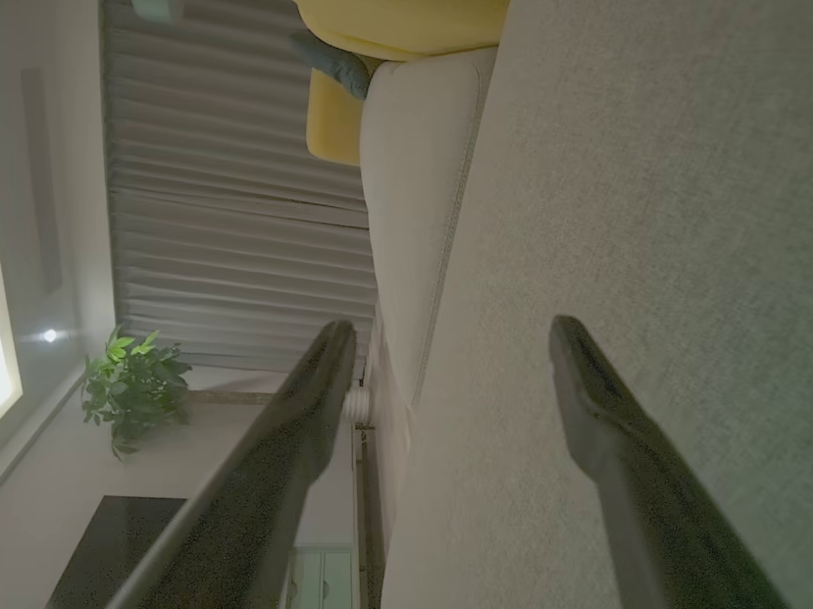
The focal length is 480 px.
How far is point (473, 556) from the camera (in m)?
0.282
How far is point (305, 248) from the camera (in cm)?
393.7
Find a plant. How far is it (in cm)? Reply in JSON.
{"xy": [132, 380], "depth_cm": 319.4}
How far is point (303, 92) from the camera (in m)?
3.493
